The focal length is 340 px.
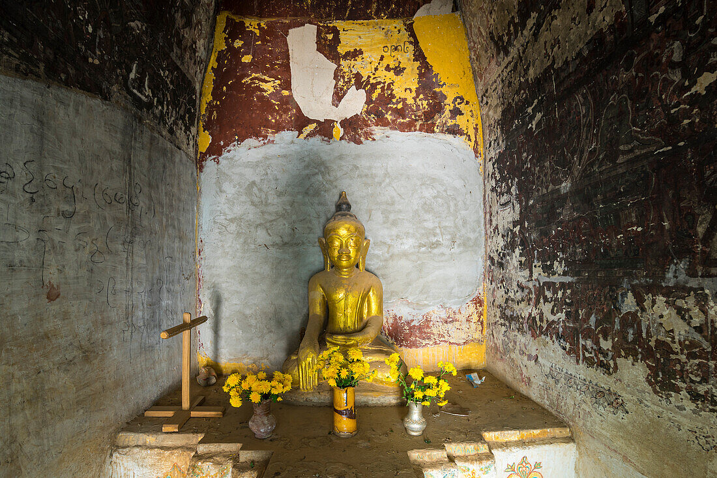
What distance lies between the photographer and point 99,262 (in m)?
2.55

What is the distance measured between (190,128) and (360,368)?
10.7 feet

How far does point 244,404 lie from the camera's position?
3.27 m

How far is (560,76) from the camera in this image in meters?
2.79

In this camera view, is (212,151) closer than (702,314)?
No

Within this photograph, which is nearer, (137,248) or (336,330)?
(137,248)

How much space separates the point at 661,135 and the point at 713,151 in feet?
1.02

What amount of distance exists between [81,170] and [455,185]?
3.66m

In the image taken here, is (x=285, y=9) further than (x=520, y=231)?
Yes

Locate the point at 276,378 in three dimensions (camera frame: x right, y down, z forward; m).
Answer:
(-0.65, 1.09, 2.66)

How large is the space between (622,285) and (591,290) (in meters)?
0.27

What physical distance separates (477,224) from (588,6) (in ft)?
7.67

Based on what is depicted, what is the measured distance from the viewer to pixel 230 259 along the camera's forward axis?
4.11m

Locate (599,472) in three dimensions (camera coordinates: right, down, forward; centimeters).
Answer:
(176, 170, 247)

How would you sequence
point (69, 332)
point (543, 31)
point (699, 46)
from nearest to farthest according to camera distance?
point (699, 46) → point (69, 332) → point (543, 31)

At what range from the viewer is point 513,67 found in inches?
136

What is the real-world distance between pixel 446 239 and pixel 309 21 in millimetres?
3187

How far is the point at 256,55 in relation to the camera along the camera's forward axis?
13.7 ft

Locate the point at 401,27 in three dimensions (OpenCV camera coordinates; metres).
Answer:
(0.53, -2.64, 4.23)

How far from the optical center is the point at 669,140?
1.92 m

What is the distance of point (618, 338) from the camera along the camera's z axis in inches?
90.3

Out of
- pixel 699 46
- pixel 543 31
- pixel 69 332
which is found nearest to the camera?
pixel 699 46

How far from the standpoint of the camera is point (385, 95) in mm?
4223
